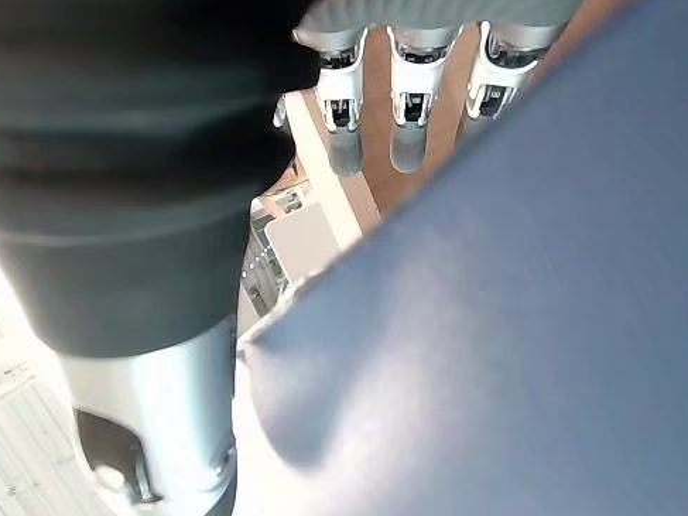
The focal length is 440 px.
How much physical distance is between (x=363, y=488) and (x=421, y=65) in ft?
0.43

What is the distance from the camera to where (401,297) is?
0.08 m

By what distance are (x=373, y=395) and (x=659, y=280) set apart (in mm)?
49

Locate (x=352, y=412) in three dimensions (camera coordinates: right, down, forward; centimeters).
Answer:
(0.2, 3.1, 8.8)

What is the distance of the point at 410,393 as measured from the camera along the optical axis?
0.256ft

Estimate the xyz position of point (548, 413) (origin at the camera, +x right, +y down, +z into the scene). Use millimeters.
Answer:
(28, 22, 62)

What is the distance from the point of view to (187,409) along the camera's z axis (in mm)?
72

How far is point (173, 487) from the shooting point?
0.252 feet

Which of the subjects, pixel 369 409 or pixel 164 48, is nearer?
pixel 164 48

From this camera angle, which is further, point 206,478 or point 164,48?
point 206,478

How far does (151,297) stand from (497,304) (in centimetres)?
5.1

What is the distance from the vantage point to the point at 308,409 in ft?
0.32

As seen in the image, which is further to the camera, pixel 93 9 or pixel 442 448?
pixel 442 448

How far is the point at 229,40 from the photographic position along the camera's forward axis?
0.174 ft

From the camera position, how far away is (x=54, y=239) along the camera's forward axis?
0.05 meters

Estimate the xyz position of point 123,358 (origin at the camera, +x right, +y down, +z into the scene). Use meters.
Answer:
(-0.033, 0.015, 0.065)

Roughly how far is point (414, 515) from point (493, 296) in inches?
1.60

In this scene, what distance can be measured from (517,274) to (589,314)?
0.01 metres

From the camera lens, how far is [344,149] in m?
0.19

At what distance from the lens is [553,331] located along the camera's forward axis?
63 mm
